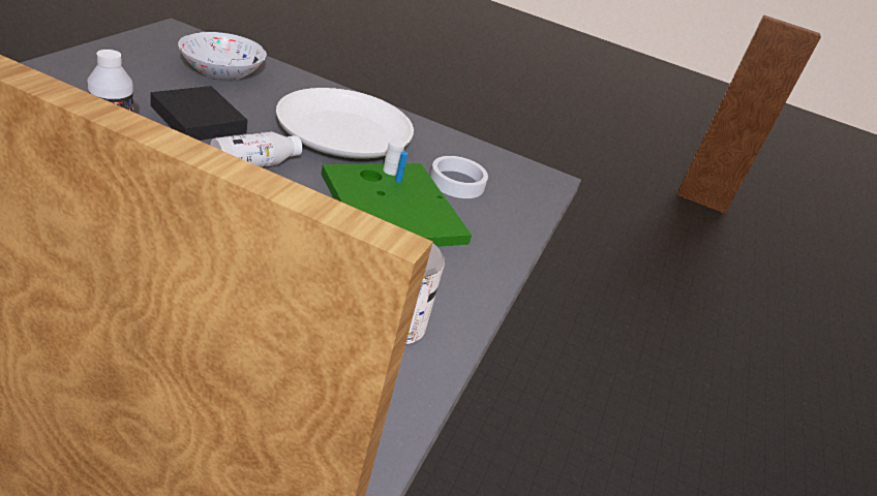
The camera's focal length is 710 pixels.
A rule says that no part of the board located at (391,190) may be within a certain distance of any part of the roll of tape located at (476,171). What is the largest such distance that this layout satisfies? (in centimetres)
0.9 cm.
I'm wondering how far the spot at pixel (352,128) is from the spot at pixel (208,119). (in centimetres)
24.1 cm.
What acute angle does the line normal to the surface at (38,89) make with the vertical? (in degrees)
0°.
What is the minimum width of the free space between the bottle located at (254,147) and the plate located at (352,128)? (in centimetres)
1.0 cm.
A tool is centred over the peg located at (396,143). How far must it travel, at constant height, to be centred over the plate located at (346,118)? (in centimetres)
14.8 cm.
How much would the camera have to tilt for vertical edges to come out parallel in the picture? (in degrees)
34°.
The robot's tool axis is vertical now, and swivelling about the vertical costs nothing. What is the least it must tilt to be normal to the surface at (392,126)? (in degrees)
29°.
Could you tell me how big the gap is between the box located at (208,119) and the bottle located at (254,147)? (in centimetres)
6.2 cm.
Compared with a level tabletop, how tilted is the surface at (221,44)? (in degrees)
51°.
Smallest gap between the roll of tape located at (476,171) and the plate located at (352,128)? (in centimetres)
5.5 cm.
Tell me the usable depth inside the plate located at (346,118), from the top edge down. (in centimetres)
2.7 cm.
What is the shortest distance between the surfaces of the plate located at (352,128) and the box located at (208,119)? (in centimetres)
4.8 cm.
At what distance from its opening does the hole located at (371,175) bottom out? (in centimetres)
1.2 cm.
